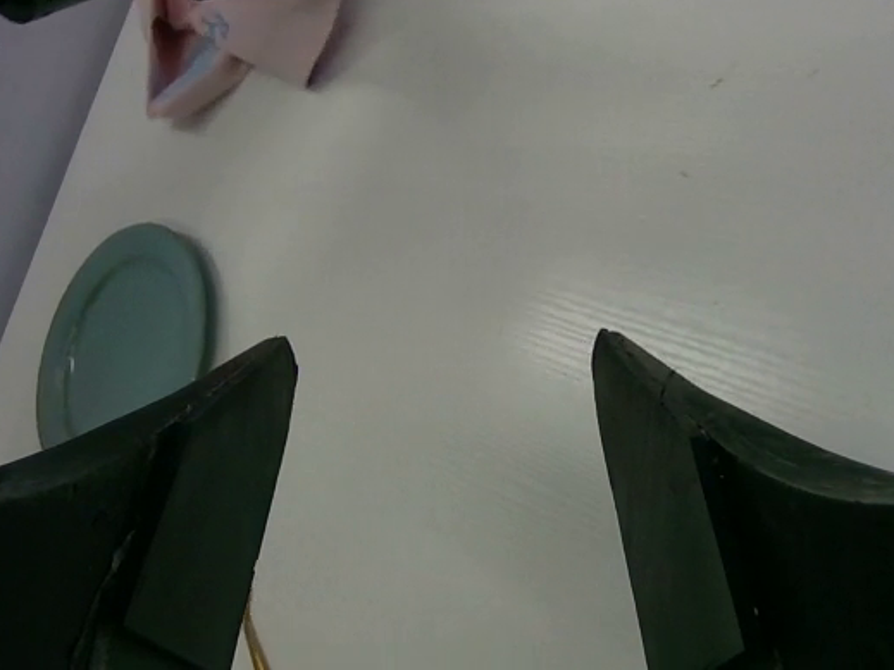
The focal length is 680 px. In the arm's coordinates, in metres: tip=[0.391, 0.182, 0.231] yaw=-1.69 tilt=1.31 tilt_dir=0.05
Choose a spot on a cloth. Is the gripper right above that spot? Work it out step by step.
Cloth: pixel (274, 28)
Where the gripper would land: (693, 445)
Error right in the picture ≈ -0.260 m
Error up in the picture ≈ 0.321 m
Picture right, in the arm's axes = (cos(yaw), sin(yaw)) = (cos(-1.69), sin(-1.69)) = (-0.119, -0.993)
Picture up, in the arm's axes = (-sin(yaw), cos(yaw)) = (0.993, -0.119)
Move = error right · picture right + error up · picture up = -0.260 · (-0.119, -0.993) + 0.321 · (0.993, -0.119) = (0.350, 0.220) m
Target = tip + move = (0.391, 0.182) + (0.350, 0.220) = (0.741, 0.402) m
Distance to move = √(0.350² + 0.220²) = 0.413 m
Lined up (within 0.02 m)? 0.413 ≥ 0.02, so no
